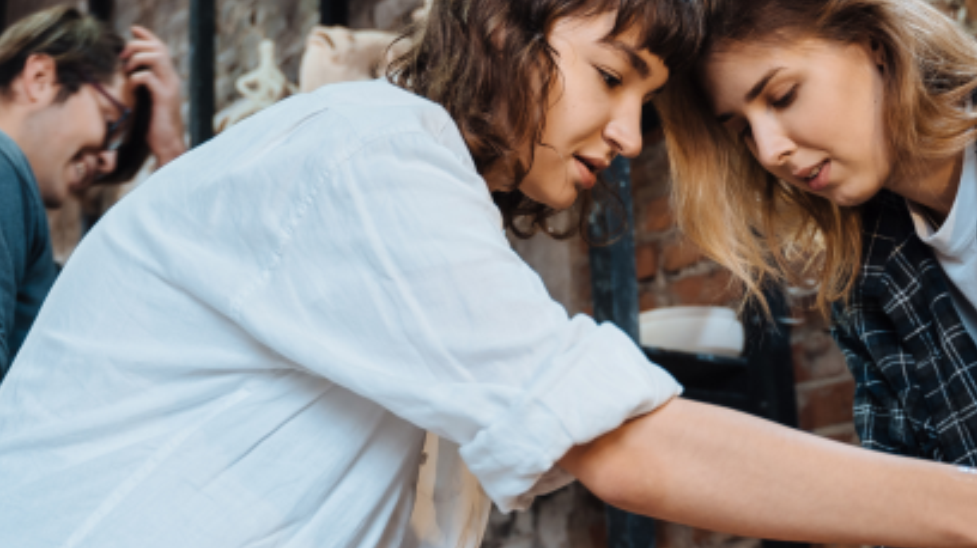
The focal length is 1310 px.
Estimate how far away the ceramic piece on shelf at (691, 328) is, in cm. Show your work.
Endpoints: (638, 323), (744, 333)
True size: about 18.8 cm
Apparent size = sqrt((744 - 638)^2 + (333 - 323)^2) = 106 px
Depth = focal length * true size / apparent size = 1310 * 18.8 / 106 = 232.3 cm
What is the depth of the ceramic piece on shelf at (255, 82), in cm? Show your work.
Endpoints: (213, 128), (293, 85)
True size: about 23.2 cm
Apparent size = sqrt((293 - 213)^2 + (128 - 85)^2) = 91 px
Depth = focal length * true size / apparent size = 1310 * 23.2 / 91 = 334.0 cm
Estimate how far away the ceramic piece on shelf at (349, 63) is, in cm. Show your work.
Endpoints: (301, 60), (387, 59)
True size: about 18.4 cm
Apparent size = sqrt((387 - 301)^2 + (60 - 59)^2) = 86 px
Depth = focal length * true size / apparent size = 1310 * 18.4 / 86 = 280.3 cm
